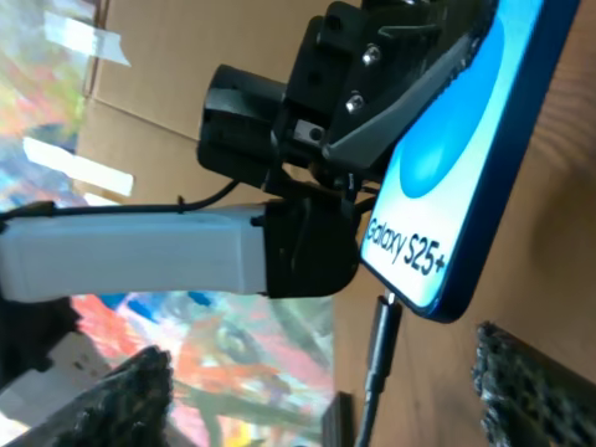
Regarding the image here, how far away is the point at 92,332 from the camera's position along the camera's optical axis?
105.6cm

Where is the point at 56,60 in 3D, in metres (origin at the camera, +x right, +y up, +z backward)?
(-0.451, 0.306, -0.756)

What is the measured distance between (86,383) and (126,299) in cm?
74.5

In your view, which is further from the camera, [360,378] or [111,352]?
[111,352]

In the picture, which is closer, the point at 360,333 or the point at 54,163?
the point at 360,333

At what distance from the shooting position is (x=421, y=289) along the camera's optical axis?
0.09 meters

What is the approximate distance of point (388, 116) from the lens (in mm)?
138

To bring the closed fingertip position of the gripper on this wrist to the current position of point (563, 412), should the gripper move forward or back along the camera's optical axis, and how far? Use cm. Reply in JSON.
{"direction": "back", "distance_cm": 3.4}

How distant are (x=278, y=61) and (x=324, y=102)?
0.58m

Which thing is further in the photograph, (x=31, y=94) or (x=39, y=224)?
(x=31, y=94)

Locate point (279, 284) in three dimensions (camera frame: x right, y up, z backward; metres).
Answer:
(-0.011, -0.040, -0.265)

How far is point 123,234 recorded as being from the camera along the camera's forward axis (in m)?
0.26

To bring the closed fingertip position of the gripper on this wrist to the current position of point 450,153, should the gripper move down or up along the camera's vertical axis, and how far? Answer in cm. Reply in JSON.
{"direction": "up", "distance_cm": 5.2}

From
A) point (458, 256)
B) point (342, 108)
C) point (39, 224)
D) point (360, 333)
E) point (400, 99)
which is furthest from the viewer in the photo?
point (360, 333)

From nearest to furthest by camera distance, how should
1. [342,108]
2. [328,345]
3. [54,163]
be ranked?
[342,108]
[54,163]
[328,345]

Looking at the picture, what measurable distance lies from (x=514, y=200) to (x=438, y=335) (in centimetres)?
15.1

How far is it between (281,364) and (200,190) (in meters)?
0.50

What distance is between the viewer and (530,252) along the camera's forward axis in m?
0.32

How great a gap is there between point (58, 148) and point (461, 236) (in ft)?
3.02

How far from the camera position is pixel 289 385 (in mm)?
1064

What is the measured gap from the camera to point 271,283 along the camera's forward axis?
265mm

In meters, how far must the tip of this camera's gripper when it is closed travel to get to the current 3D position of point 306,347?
0.95

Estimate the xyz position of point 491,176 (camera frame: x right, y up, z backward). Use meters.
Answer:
(0.040, 0.010, -0.083)

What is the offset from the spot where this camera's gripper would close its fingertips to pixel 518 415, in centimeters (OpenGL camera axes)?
(4.1, -0.3, 1.9)

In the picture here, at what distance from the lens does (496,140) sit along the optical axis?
3.24 inches

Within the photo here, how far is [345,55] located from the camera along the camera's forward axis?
17.6 centimetres

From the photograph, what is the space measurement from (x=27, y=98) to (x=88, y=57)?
0.534 feet
